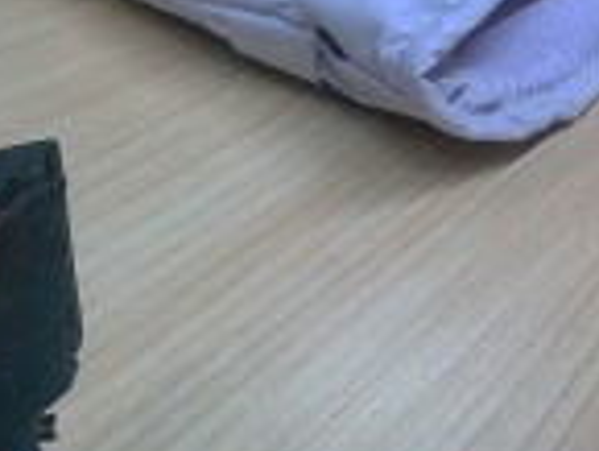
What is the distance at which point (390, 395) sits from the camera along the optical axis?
0.513ft

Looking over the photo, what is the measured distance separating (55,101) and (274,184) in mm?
67

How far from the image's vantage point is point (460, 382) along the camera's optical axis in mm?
157

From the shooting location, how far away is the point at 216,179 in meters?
0.20

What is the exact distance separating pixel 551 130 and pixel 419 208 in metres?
0.04

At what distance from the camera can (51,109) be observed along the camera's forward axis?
23.0 centimetres

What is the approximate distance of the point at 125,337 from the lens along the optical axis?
17.1 centimetres

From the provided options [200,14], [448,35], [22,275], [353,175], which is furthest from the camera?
[200,14]

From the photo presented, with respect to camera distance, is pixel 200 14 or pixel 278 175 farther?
pixel 200 14

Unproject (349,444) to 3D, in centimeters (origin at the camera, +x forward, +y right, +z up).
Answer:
(15.0, 0.9, -3.6)

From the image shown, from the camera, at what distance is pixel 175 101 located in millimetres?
229

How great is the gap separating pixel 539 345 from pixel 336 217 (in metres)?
0.05

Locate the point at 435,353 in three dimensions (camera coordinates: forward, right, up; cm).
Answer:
(16.2, 2.5, -2.3)

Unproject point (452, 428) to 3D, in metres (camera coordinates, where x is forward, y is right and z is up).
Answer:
(0.151, 0.026, -0.034)

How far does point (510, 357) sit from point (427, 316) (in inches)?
0.70

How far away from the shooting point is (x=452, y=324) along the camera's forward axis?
0.17 meters

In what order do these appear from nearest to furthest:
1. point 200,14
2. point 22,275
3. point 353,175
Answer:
1. point 22,275
2. point 353,175
3. point 200,14

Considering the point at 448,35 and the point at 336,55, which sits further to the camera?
the point at 336,55

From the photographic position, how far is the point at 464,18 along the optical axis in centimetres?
18.4

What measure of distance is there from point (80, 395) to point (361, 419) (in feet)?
0.16

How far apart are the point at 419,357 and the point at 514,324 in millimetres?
19

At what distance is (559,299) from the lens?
16.9cm
